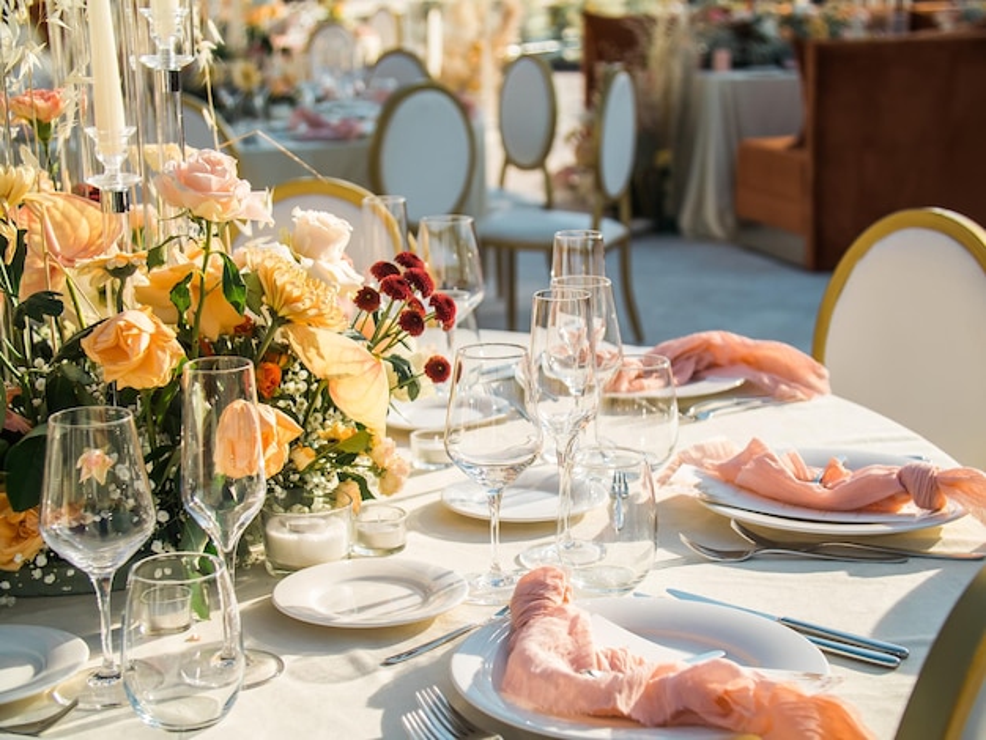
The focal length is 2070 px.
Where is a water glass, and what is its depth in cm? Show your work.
Position in the image: (181, 641)
Edges: (180, 553), (183, 731)
Apparent size = √((183 - 180)² + (731 - 553)²) = 178 px
True size ≈ 11.5 cm
Distance from the camera = focal length × true size / apparent size = 2070 × 11.5 / 178 = 133.7 cm
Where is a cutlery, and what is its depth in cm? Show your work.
Position in the image: (843, 545)
Edges: (733, 529), (982, 558)
Apparent size = √((982 - 733)² + (558 - 529)²) = 251 px
True size ≈ 22.0 cm
Distance from the camera = focal length × true size / apparent size = 2070 × 22.0 / 251 = 181.4 cm
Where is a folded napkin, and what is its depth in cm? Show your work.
Position in the image: (745, 362)
Edges: (651, 350), (827, 378)
Apparent size = √((827 - 651)² + (378 - 350)²) = 178 px
True size ≈ 19.6 cm
Distance from the camera = focal length × true size / apparent size = 2070 × 19.6 / 178 = 227.9 cm
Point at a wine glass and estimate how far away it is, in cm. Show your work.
Position in the image: (226, 466)
Edges: (210, 359), (251, 687)
Apparent size = √((251 - 210)² + (687 - 359)²) = 331 px
True size ≈ 24.0 cm
Distance from the camera = focal length × true size / apparent size = 2070 × 24.0 / 331 = 150.1 cm
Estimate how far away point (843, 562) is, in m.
1.771
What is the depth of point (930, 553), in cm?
177.6
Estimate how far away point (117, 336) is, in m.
1.567
